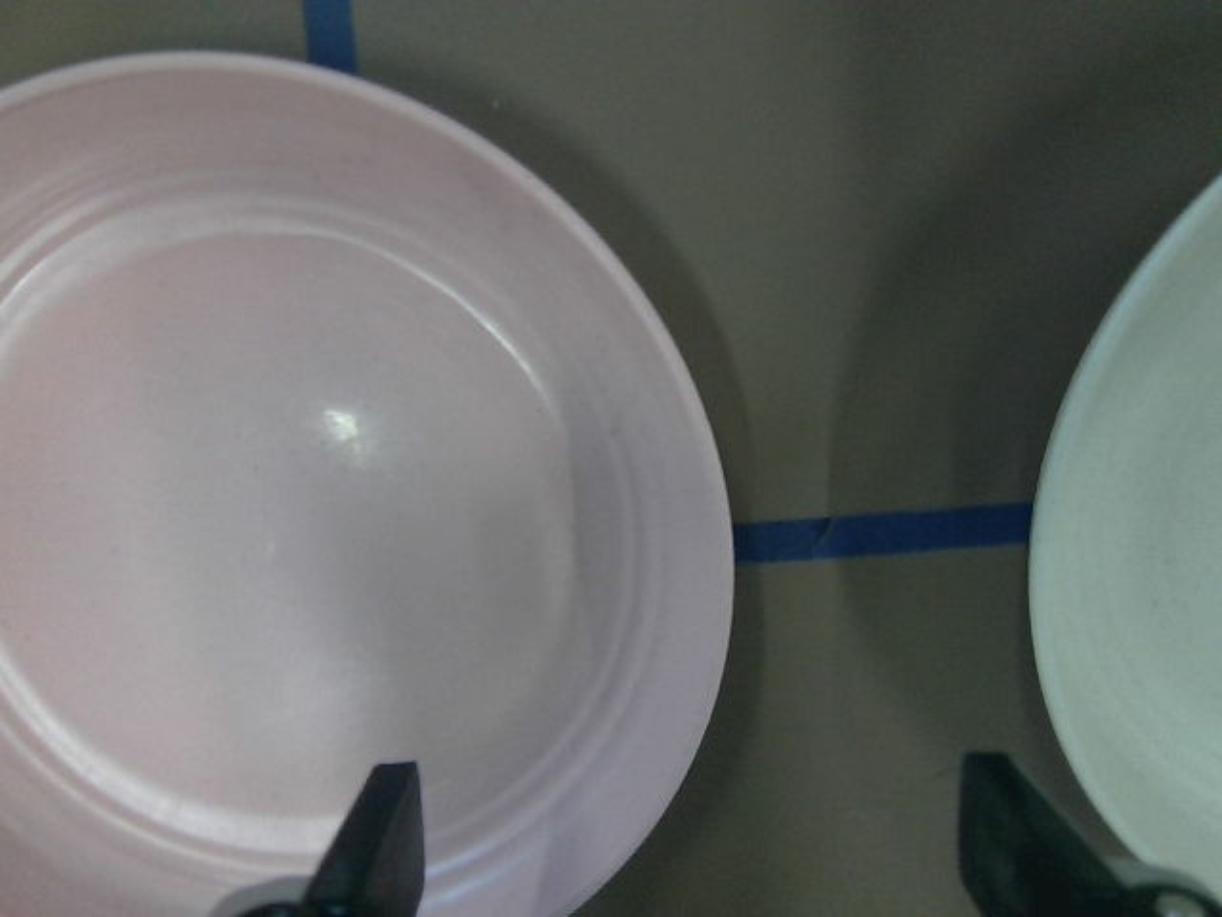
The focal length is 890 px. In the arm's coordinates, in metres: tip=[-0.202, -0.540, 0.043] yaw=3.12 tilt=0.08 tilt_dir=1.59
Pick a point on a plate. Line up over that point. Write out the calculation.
Plate: pixel (363, 491)
Going straight down, the gripper lands at: (673, 693)
Offset right in the picture ≈ -0.069 m
Offset up in the picture ≈ 0.044 m
Picture right, in the arm's axes = (cos(yaw), sin(yaw)) = (cos(3.12), sin(3.12)) = (-1.000, 0.022)
Picture up, in the arm's axes = (-sin(yaw), cos(yaw)) = (-0.022, -1.000)
Move = offset right * picture right + offset up * picture up = -0.069 * (-1.000, 0.022) + 0.044 * (-0.022, -1.000) = (0.068, -0.046) m
Target = tip + move = (-0.202, -0.540) + (0.068, -0.046) = (-0.134, -0.586) m
Length of the move = sqrt(0.068^2 + (-0.046)^2) = 0.082 m
Lined up to begin with (within 0.02 m)? 0.082 >= 0.02, so no
